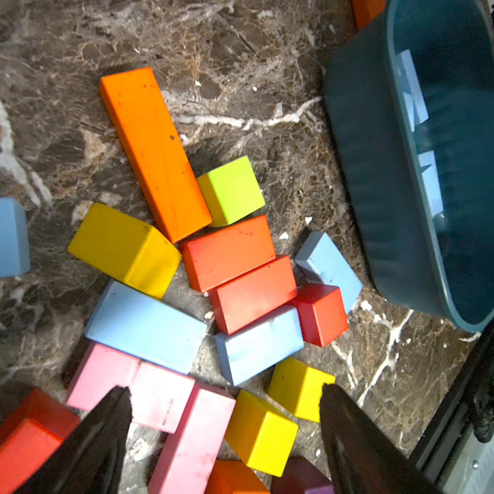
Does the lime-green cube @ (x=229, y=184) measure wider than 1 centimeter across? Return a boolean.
true
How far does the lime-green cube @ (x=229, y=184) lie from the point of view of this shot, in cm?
The depth is 16 centimeters.
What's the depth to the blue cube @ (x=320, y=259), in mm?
The blue cube @ (x=320, y=259) sits about 207 millimeters away.
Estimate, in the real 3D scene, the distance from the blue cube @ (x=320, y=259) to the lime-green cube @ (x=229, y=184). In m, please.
Roughly 0.10 meters in a straight line.
